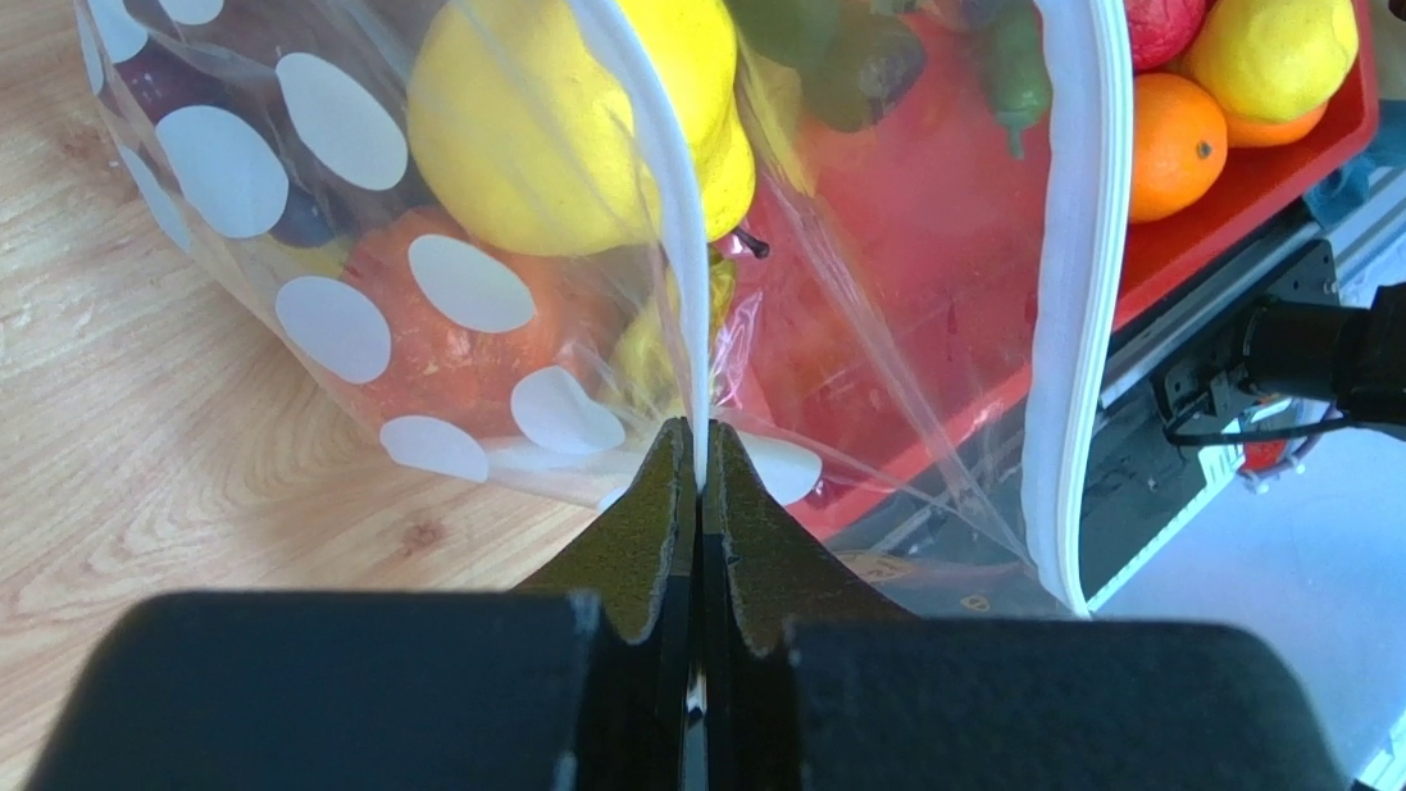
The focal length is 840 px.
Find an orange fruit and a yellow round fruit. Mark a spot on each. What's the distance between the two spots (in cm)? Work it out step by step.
Orange fruit: pixel (1181, 132), depth ≈ 39.8 cm
Yellow round fruit: pixel (1272, 55), depth ≈ 38.5 cm
Offset across the image ≈ 4.9 cm
Depth offset = 39.8 - 38.5 = 1.3 cm
Total distance = √(offset across the image² + depth offset²) = √(4.9² + 1.3²) = 5.1 cm
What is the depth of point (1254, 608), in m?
0.616
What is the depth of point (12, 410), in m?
0.259
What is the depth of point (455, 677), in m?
0.032
